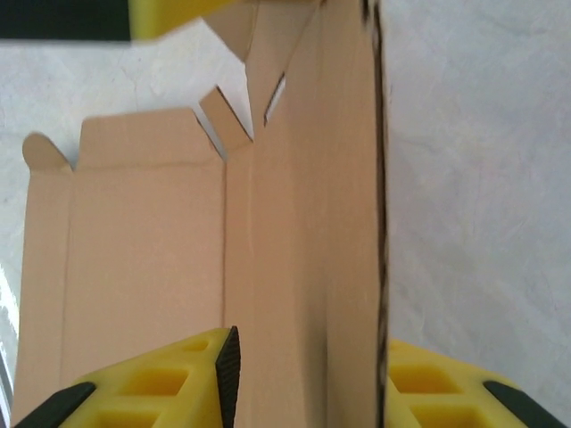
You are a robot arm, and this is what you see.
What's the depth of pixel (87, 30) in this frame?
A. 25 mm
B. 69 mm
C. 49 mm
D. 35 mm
B. 69 mm
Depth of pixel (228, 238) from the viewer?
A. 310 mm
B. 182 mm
A. 310 mm
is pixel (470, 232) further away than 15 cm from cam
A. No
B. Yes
B. Yes
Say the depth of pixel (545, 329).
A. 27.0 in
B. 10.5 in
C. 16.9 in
B. 10.5 in
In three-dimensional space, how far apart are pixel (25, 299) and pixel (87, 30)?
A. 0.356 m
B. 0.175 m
A. 0.356 m
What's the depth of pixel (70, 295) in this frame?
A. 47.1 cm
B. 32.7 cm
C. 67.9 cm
B. 32.7 cm
